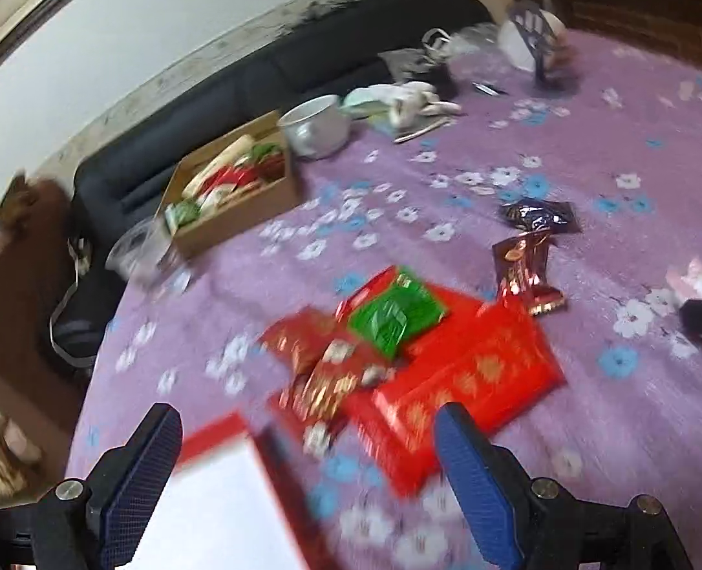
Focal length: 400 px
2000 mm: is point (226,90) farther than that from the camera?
Nope
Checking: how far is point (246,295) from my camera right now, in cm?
34.7 cm
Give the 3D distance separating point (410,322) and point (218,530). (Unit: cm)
16.7 cm
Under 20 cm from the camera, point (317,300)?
Nope
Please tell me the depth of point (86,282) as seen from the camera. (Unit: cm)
117.3 cm
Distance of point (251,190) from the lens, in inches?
19.0 in
